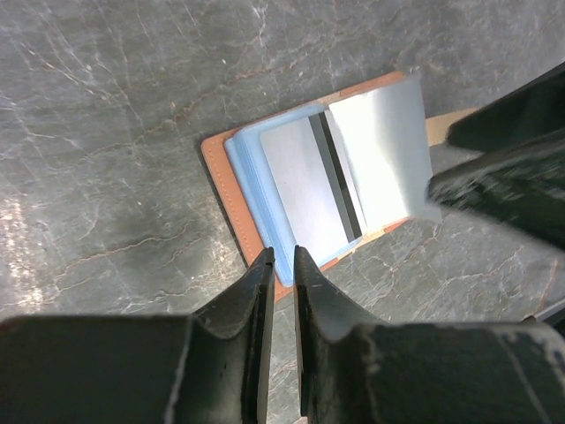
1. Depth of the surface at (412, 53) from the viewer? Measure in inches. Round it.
10 in
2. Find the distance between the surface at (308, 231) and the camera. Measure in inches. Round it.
8 in
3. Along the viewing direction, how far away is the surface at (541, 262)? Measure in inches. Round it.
14 in
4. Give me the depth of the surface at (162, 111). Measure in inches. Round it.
7 in
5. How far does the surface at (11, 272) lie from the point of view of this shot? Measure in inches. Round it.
6 in
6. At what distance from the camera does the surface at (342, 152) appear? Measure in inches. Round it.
9 in
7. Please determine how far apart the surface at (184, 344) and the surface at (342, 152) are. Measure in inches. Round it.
8 in
